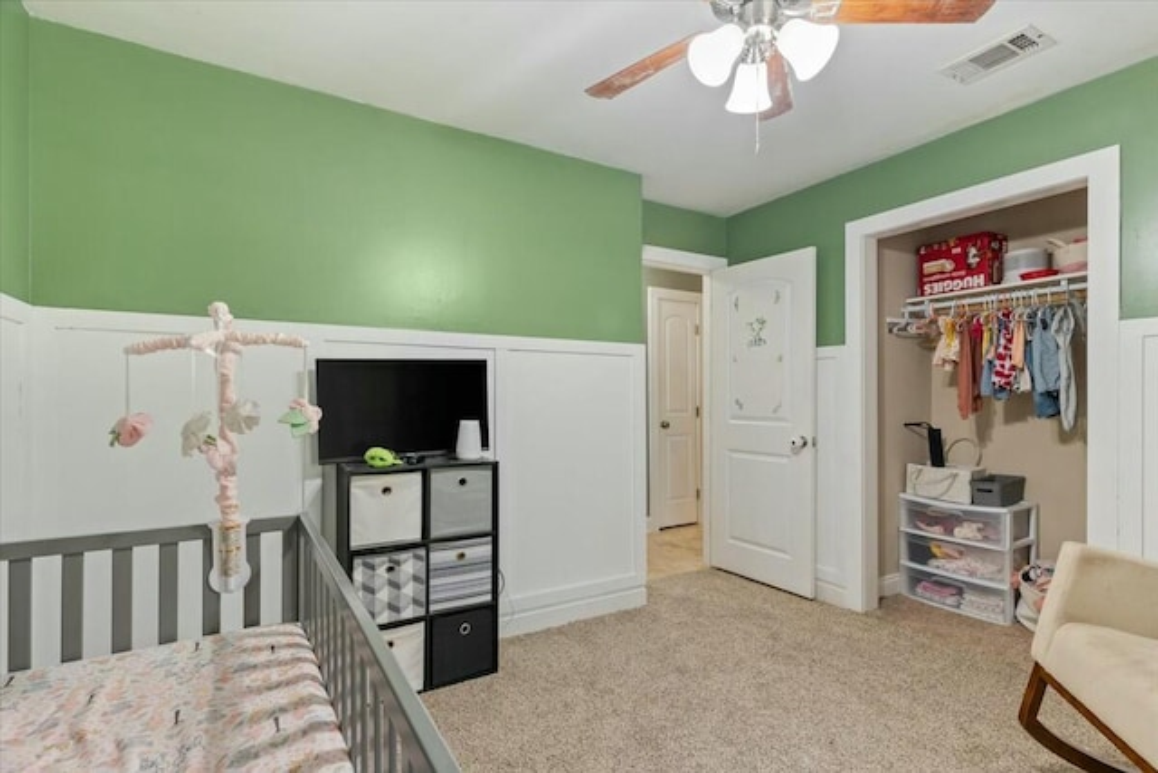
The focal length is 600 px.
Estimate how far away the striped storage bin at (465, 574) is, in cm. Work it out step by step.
Endpoints: (460, 540), (460, 607)
Physical size ~ 26.6 cm
Apparent size = 607 - 540 = 67 px
Distance from the camera = focal length * physical size / apparent size = 600 * 26.6 / 67 = 238.2 cm
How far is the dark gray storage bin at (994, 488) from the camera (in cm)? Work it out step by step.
Endpoints: (970, 489), (1025, 490)
Physical size ~ 28.2 cm
Apparent size = sqrt((1025 - 970)**2 + (490 - 489)**2) = 55 px
Distance from the camera = focal length * physical size / apparent size = 600 * 28.2 / 55 = 307.6 cm
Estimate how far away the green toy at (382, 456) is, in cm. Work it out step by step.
Endpoints: (362, 458), (401, 458)
Physical size ~ 14.9 cm
Apparent size = 401 - 362 = 39 px
Distance from the camera = focal length * physical size / apparent size = 600 * 14.9 / 39 = 229.2 cm
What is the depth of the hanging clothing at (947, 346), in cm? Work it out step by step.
Endpoints: (951, 316), (944, 369)
Physical size ~ 28.4 cm
Apparent size = sqrt((951 - 944)**2 + (369 - 316)**2) = 53 px
Distance from the camera = focal length * physical size / apparent size = 600 * 28.4 / 53 = 321.5 cm
